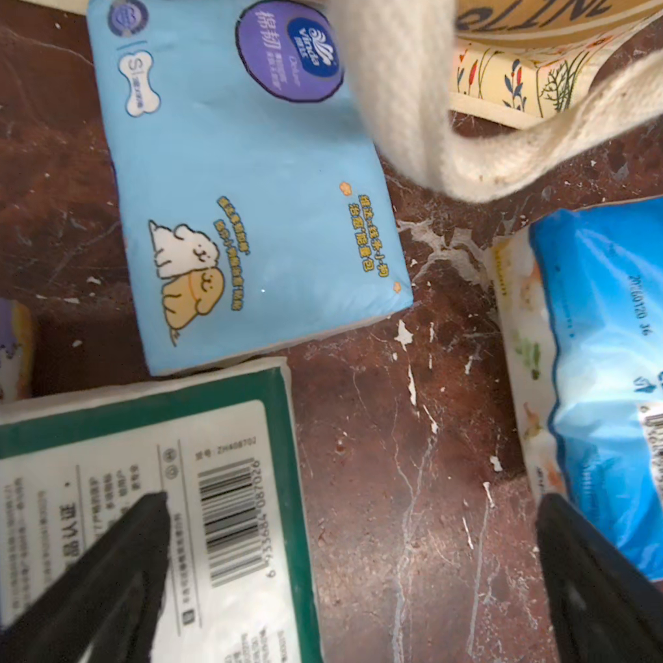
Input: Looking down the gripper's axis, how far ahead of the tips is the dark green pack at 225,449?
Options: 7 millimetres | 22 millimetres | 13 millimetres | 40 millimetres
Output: 40 millimetres
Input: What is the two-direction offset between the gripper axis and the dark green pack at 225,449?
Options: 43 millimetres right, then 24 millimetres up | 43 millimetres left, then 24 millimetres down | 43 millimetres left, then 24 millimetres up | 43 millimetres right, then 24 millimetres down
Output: 43 millimetres left, then 24 millimetres down
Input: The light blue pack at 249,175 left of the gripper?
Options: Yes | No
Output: Yes
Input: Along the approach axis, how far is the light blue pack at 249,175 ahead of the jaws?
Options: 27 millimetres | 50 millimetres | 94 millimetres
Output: 94 millimetres
